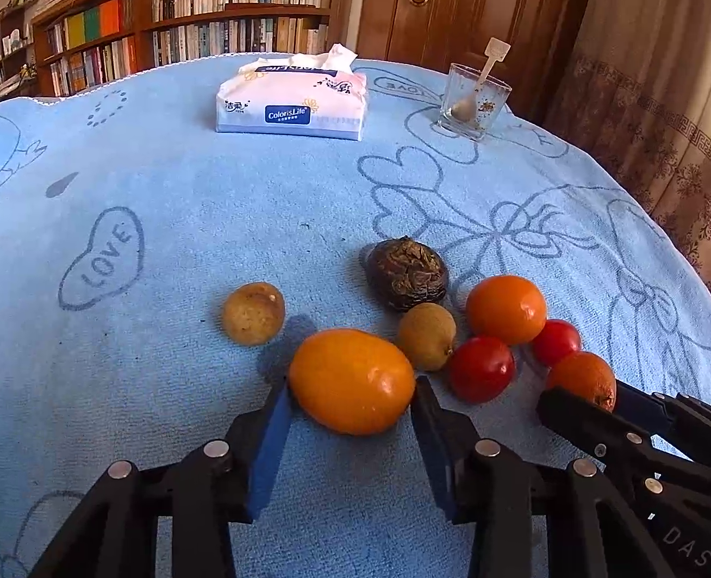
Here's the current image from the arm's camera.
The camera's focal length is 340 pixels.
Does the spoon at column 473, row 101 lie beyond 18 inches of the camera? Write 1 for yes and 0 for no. 0
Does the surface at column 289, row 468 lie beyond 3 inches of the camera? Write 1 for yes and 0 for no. 1
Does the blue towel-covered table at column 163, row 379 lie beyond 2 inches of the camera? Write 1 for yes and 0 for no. 1
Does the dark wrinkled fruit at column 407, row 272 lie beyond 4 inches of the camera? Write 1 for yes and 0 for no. 1
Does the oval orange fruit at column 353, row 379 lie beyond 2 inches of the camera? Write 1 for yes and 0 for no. 1
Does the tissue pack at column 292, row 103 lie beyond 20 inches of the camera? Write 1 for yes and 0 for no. 0
